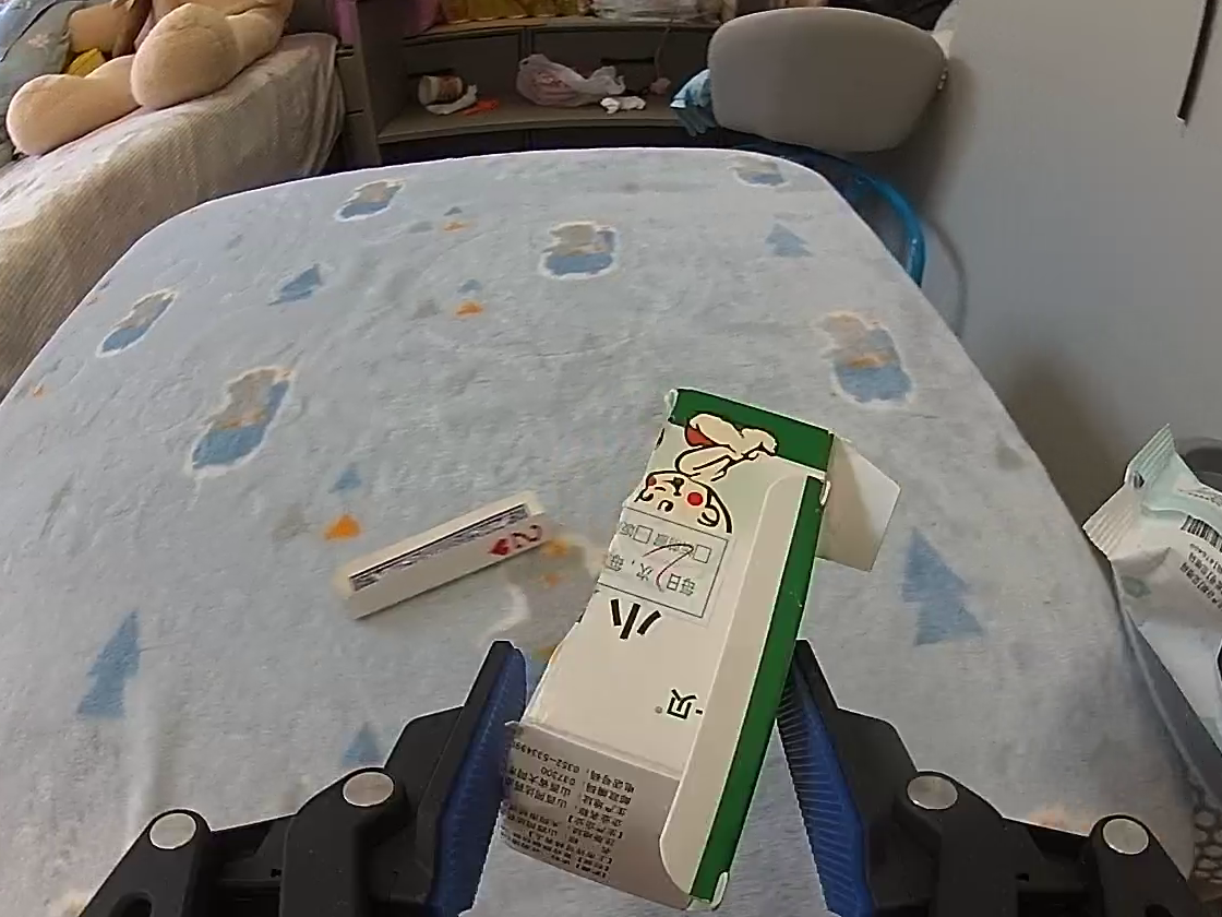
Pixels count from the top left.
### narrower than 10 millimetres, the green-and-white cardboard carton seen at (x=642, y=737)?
nope

